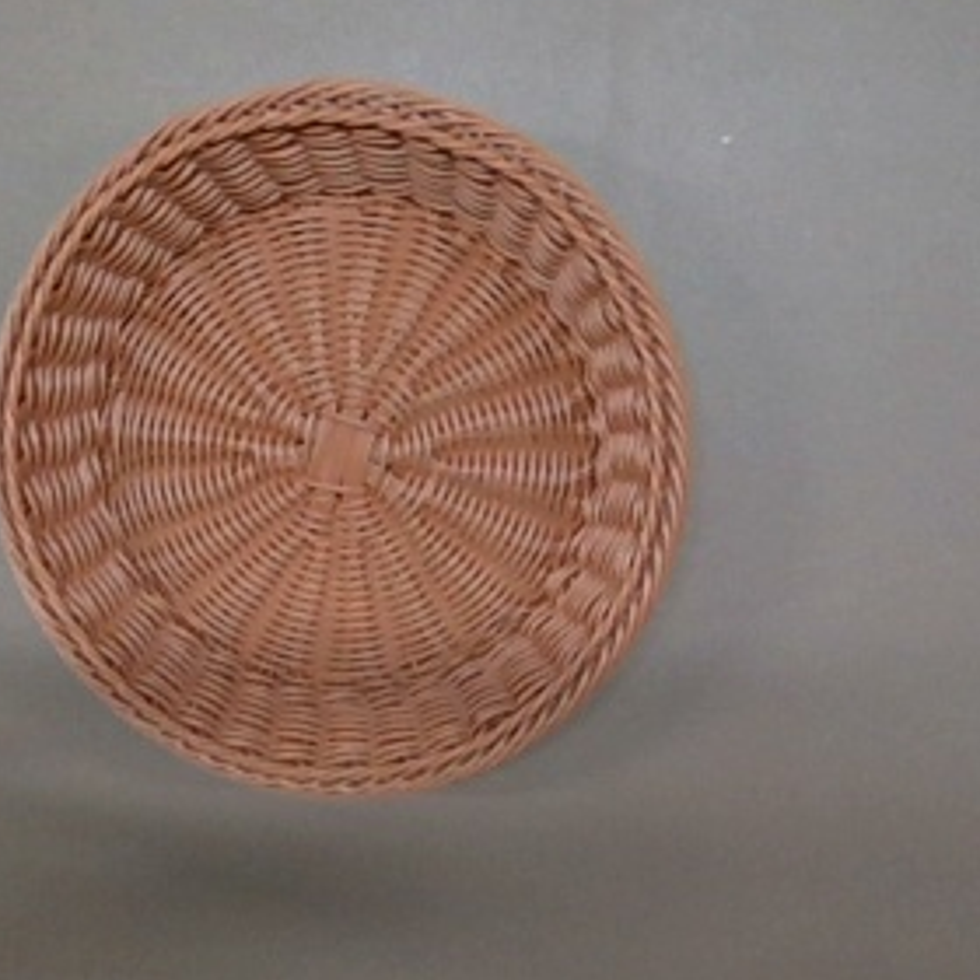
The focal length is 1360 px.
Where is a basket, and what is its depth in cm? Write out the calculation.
Pixel: (344, 414)
Edge pixels: (337, 85), (337, 792)
Apparent span = 792 - 85 = 707 px
Actual span ≈ 29.0 cm
Distance from the camera = focal length · actual span / apparent span = 1360 · 29.0 / 707 = 55.8 cm
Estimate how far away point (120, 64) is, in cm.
57.9
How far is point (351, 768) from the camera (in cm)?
60.2
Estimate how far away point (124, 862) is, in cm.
67.2
